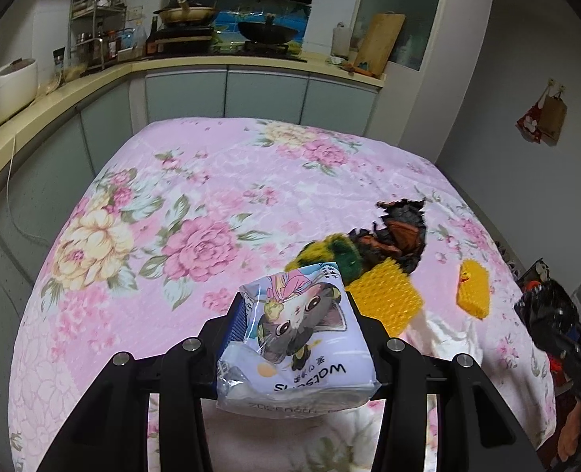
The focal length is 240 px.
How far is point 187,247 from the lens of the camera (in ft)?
0.716

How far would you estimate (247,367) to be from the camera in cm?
7.0

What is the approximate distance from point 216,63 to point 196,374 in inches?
43.28

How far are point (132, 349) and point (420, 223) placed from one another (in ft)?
0.885

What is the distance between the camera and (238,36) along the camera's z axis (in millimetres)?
1095

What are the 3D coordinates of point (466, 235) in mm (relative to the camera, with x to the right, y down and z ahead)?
(282, -1, 316)

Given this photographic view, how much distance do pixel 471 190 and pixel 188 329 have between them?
2537 mm

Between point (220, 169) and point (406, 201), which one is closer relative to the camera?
point (406, 201)

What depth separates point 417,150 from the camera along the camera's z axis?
1.029 m

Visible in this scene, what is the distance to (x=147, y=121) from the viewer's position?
887 millimetres

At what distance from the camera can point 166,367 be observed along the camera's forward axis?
0.199 ft

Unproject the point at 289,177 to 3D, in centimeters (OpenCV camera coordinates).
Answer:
(-0.1, -7.9, 32.7)

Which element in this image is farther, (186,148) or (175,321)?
(186,148)

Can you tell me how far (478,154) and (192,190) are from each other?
245.7 cm

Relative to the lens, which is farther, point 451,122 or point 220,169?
point 451,122

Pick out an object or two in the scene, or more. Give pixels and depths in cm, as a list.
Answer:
- tissue packet (302, 332): 8.1 cm
- pink floral cloth (197, 183): 28.4 cm

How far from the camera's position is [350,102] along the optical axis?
3.488 ft

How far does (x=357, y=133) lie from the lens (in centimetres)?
120.8
